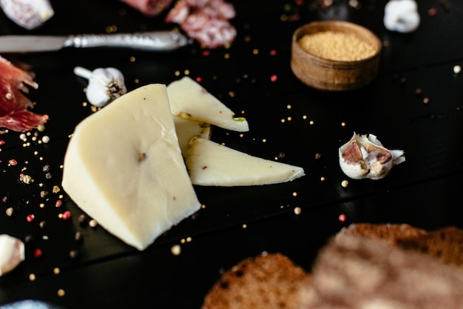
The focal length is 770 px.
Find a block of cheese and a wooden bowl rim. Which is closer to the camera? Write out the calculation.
Block of cheese: at (130, 168), depth ≈ 52.6 cm
Wooden bowl rim: at (337, 28), depth ≈ 67.4 cm
Compare the depths: 52.6 < 67.4
Answer: block of cheese
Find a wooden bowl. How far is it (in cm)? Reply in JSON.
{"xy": [335, 55], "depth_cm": 64.1}
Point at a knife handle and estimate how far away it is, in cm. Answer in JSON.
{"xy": [130, 40], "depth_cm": 68.7}
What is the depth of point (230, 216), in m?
0.540
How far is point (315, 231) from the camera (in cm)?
53.1
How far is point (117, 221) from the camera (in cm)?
51.5
